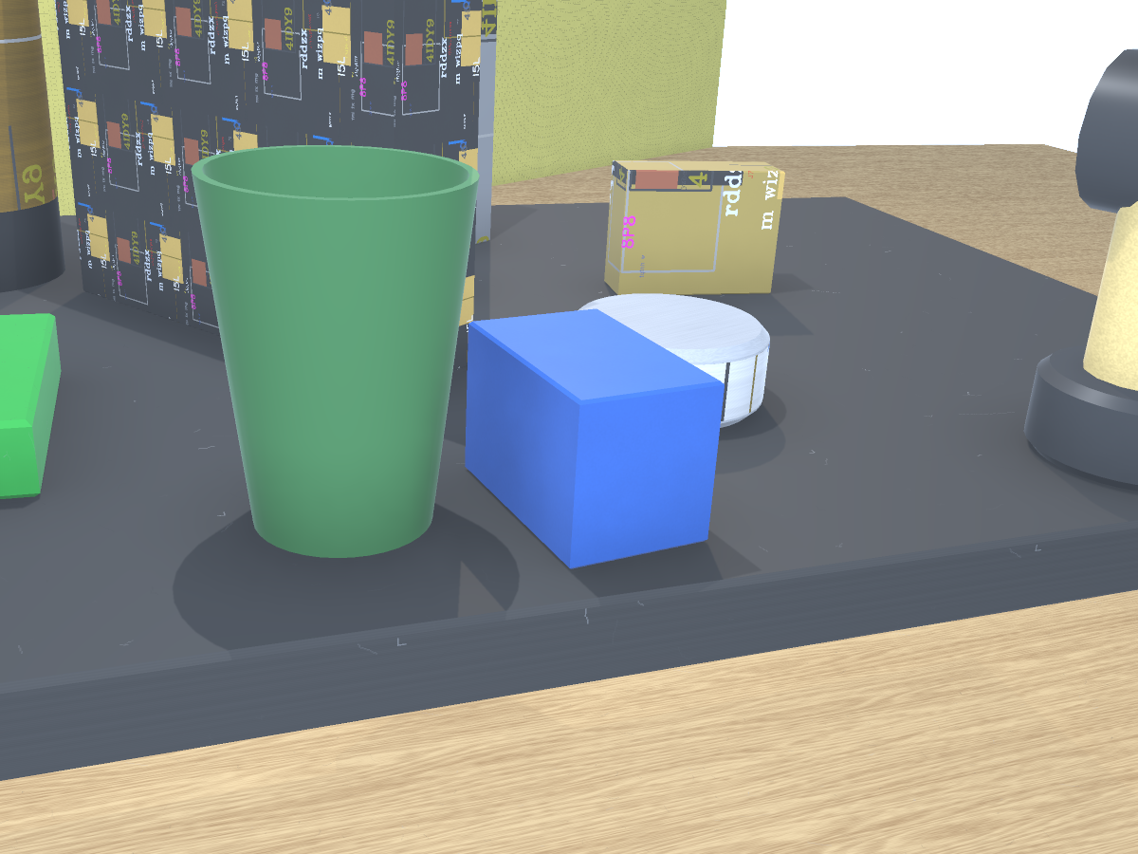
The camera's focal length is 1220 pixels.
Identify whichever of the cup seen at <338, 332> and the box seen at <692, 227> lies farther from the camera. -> The box.
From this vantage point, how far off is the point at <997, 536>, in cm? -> 42.1 centimeters.
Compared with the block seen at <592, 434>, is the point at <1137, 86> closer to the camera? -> No.
